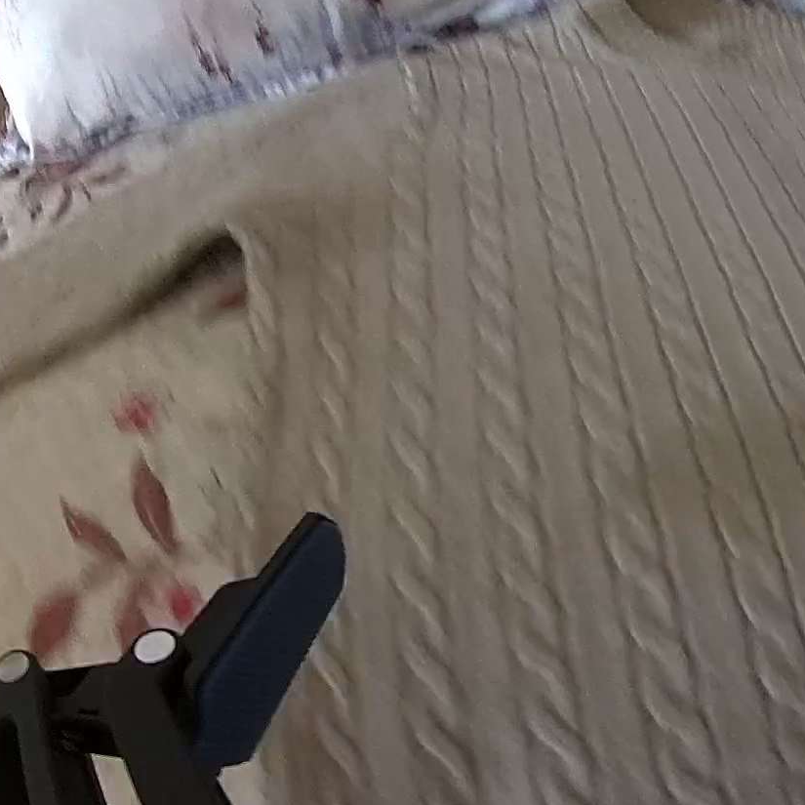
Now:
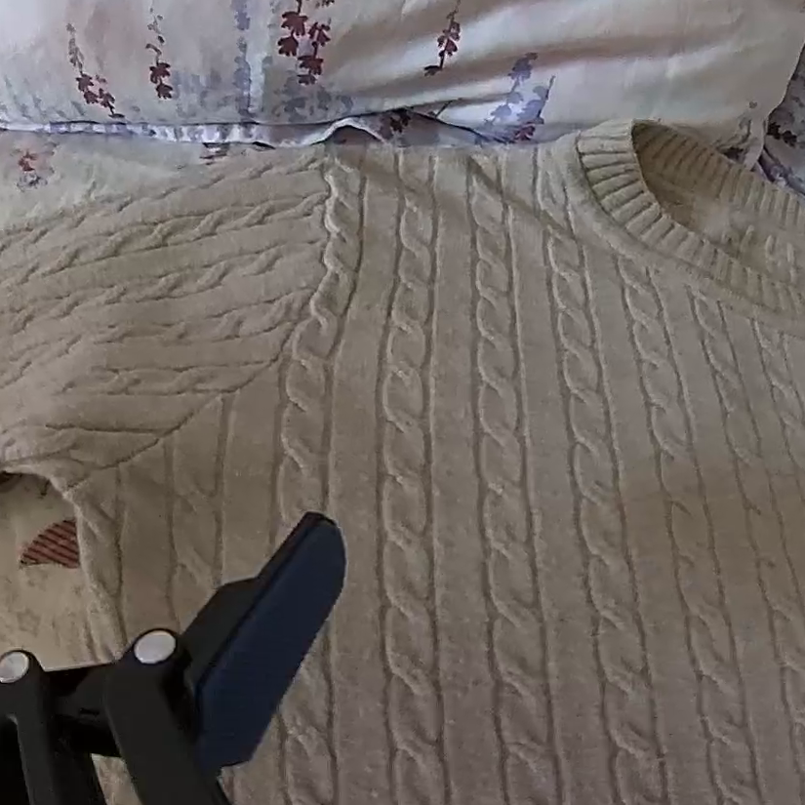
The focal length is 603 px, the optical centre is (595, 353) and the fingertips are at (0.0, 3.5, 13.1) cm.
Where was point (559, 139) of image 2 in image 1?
[565, 3]
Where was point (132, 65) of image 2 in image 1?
[240, 37]
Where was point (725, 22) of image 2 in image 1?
out of view
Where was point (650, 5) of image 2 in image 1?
out of view
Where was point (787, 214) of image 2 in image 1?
[771, 28]
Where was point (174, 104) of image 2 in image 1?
[278, 59]
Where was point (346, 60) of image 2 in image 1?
out of view
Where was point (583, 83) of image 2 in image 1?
out of view
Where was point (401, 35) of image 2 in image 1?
out of view
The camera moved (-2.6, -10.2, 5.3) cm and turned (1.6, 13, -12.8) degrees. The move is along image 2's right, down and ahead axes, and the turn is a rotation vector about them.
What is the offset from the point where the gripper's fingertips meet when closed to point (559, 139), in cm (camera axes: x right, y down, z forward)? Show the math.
In image 1: (565, 3)
Lens distortion: too large to triangulate
Depth ~ 23.8 cm
Right of the camera ~ -1.5 cm
Down from the camera ~ -8.9 cm
From the fingertips = (right, down, depth) - fingertips = (-1.5, -8.9, 23.8) - (0.0, 3.5, 13.1) = (-1.5, -12.4, 10.7) cm
Would closing now pinch that exact spot? no
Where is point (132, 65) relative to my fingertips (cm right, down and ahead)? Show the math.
In image 1: (240, 37)
Lens distortion: too large to triangulate
Depth ~ 16.3 cm
Right of the camera ~ -18.2 cm
Down from the camera ~ -11.3 cm
From the fingertips = (right, down, depth) - fingertips = (-18.2, -11.3, 16.3) - (0.0, 3.5, 13.1) = (-18.2, -14.8, 3.2) cm
Would closing now pinch that exact spot? no
